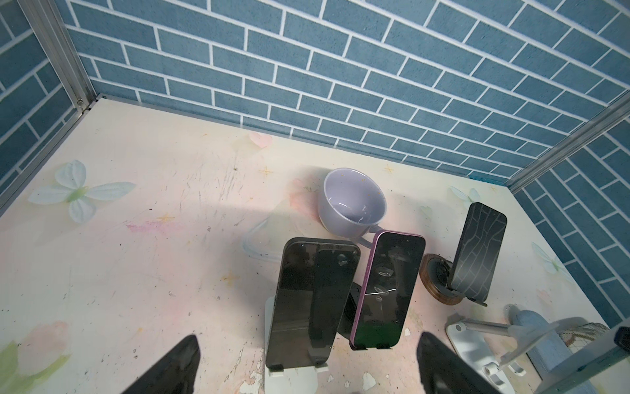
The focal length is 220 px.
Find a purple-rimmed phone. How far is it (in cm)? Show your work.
Pixel: (388, 290)
Opposite edges: (374, 347), (401, 232)
Apparent size = sqrt((401 - 374)^2 + (347 - 232)^2) = 118 px
True size: about 14.5 cm
Depth = focal length * true size / apparent size = 220 * 14.5 / 118 = 27.0 cm
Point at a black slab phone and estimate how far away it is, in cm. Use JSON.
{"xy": [313, 299], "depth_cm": 21.0}
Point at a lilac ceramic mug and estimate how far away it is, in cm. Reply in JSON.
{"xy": [353, 204], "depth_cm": 43.7}
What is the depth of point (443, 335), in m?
0.370
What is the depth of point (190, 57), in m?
0.431
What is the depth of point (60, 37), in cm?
38.5
